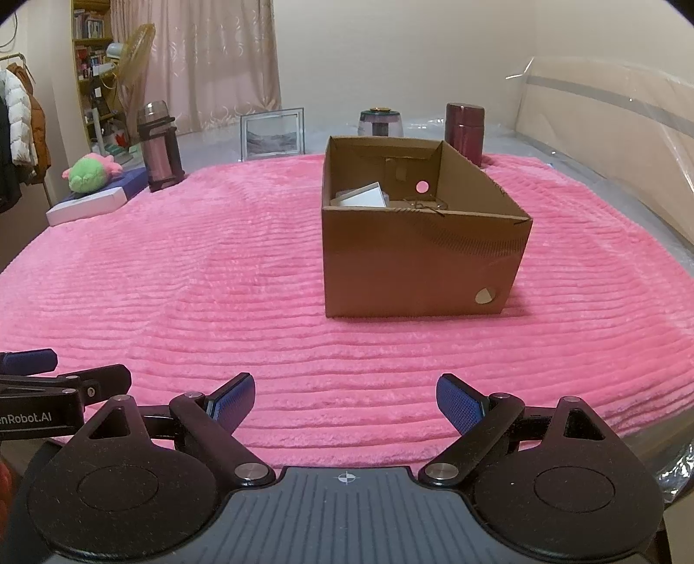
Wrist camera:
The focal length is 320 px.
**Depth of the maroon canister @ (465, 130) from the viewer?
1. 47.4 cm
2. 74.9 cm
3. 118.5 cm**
2

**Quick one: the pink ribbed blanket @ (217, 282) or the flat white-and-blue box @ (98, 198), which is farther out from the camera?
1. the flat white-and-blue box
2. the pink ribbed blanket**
1

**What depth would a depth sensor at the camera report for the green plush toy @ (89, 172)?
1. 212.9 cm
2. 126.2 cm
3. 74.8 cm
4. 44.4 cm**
3

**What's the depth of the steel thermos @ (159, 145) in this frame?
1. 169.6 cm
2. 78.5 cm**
2

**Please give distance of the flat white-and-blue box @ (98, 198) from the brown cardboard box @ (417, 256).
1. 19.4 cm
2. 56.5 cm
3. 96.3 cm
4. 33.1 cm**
3

